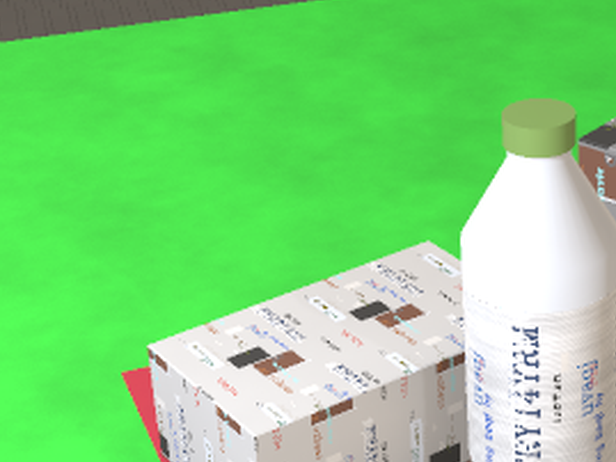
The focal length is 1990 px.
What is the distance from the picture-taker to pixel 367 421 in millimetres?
869

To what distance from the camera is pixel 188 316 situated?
1.05 m

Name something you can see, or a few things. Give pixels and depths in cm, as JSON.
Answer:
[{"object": "box", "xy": [321, 396], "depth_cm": 86.0}]

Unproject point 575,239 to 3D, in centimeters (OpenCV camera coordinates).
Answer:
(10.9, 0.3, 80.7)

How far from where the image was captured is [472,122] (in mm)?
1245

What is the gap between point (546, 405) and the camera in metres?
0.83

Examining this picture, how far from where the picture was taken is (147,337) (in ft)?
3.41

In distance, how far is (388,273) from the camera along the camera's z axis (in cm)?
95.3

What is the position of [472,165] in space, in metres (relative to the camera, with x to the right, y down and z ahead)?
(0.099, -0.039, 1.190)

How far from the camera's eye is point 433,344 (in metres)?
0.89

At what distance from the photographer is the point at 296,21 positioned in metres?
1.41
